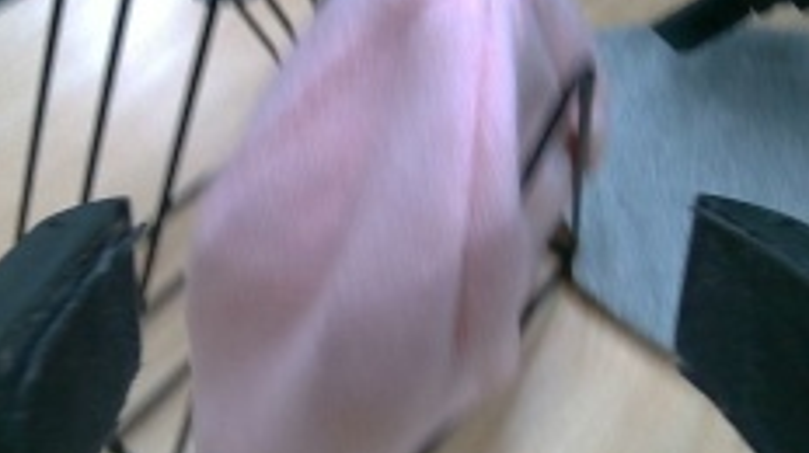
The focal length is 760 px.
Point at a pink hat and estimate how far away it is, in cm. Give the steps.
Position in the image: (371, 228)
Edges: (208, 192), (527, 294)
Span in pixels = √((527 - 208)² + (294 - 192)²) = 335 px
Actual span ≈ 7.0 cm
Depth = focal length × actual span / span in pixels = 760 × 7.0 / 335 = 15.9 cm
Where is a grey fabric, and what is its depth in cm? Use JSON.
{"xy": [803, 123], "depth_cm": 39.4}
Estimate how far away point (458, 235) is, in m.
0.139
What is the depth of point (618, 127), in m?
0.393
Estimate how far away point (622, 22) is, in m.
0.448
